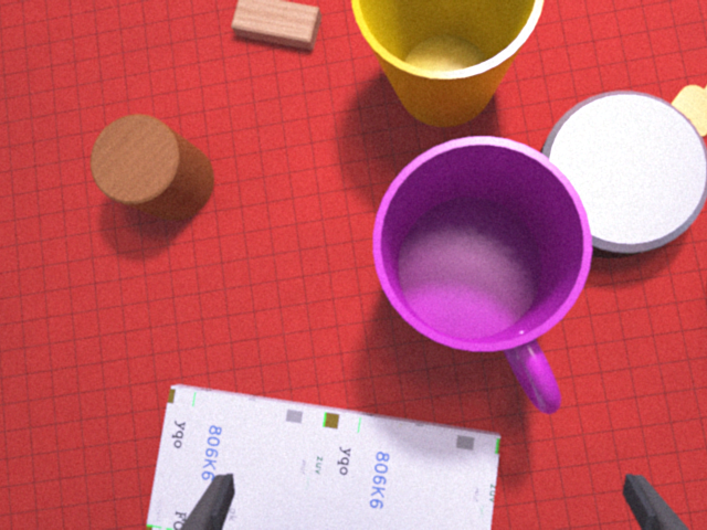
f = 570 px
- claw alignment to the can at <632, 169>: right: 0.112 m; up: 0.055 m
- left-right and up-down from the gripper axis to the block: left: 0.077 m; up: 0.127 m
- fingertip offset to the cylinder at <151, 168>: left: 0.134 m; up: 0.054 m; forward: 0.170 m
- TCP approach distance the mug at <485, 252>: 0.179 m
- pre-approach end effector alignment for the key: right: 0.166 m; up: 0.086 m
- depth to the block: 0.336 m
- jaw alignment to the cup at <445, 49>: right: 0.022 m; up: 0.112 m
